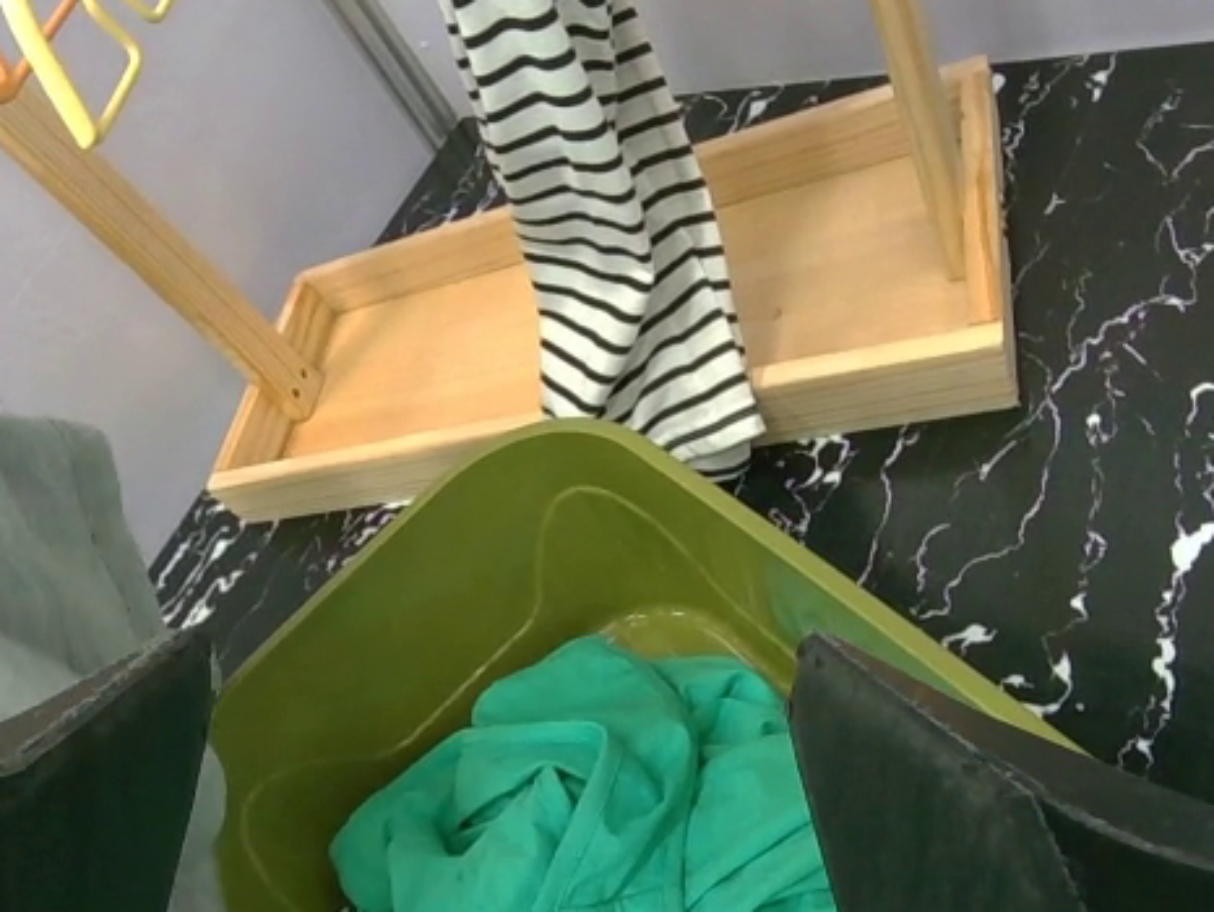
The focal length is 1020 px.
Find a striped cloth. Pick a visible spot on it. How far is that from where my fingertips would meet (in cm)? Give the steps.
Where the fingertips would meet: pixel (490, 657), depth ≈ 14.9 cm
Striped cloth: pixel (577, 110), depth ≈ 45.4 cm
Ahead = object depth - fingertip depth = 45.4 - 14.9 = 30.5 cm
Right of the fingertips ≈ 3.5 cm
Down from the fingertips ≈ -20.4 cm
Straight-line distance = sqrt(ahead^2 + right^2 + down^2) = sqrt(30.5^2 + 3.5^2 + (-20.4)^2) = 36.9 cm
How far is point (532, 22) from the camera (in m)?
0.428
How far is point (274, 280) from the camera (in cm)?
93.6
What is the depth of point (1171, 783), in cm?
41.1
